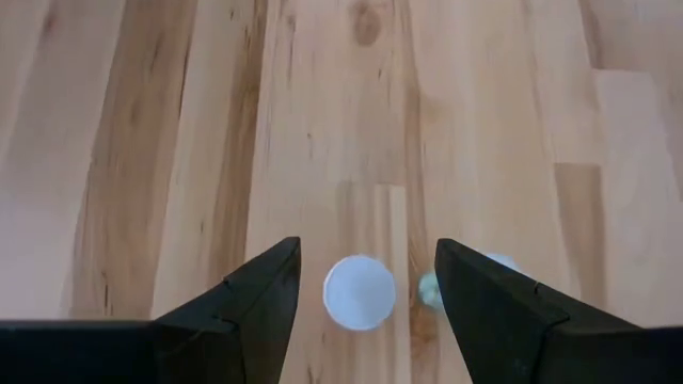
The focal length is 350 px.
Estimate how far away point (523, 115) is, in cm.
21.9
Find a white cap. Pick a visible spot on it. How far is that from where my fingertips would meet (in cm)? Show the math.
Where the fingertips would meet: pixel (375, 255), depth ≈ 11.0 cm
White cap: pixel (359, 288), depth ≈ 12.4 cm
Forward = object depth - fingertip depth = 12.4 - 11.0 = 1.4 cm
Right of the fingertips ≈ -0.5 cm
Down from the fingertips ≈ 1.5 cm
Straight-line distance = √(forward² + right² + down²) = √(1.4² + (-0.5)² + 1.5²) = 2.1 cm
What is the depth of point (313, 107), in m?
0.207
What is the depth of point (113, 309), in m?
0.168
